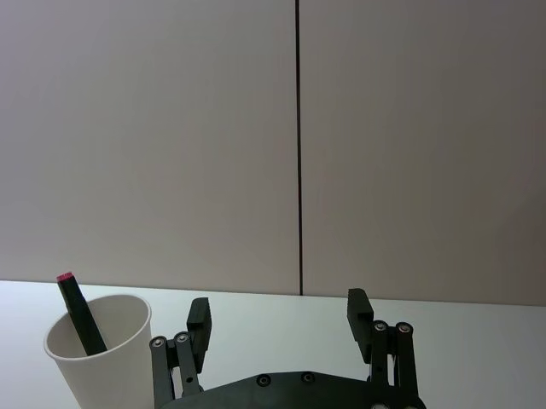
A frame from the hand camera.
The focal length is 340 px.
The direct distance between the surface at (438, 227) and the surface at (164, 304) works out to 39.7 cm.
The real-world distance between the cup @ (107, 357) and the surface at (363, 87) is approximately 36.2 cm.
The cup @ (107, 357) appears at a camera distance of 26.9 cm.
